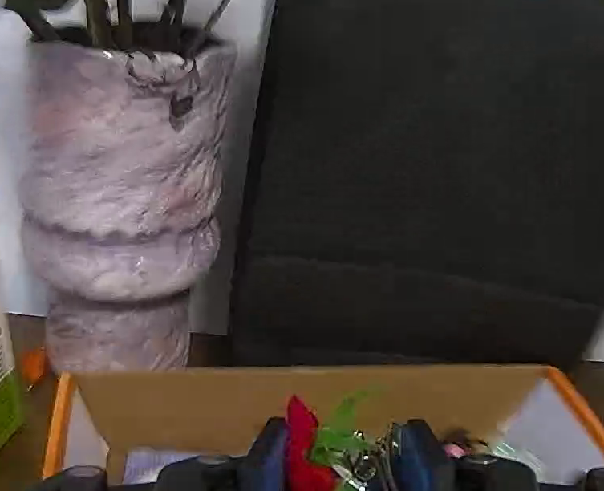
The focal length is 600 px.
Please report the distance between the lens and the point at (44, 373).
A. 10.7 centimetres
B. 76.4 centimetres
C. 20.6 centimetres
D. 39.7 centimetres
D
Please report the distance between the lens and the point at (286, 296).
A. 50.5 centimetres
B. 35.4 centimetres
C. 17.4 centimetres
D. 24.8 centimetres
B
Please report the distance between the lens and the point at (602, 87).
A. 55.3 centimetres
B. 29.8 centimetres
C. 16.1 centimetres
B
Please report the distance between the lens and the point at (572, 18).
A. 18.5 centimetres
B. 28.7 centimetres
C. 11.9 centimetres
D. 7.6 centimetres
B
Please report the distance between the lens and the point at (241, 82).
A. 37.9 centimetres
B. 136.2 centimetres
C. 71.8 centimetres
A
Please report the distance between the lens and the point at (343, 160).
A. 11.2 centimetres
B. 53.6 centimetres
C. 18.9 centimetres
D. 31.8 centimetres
D
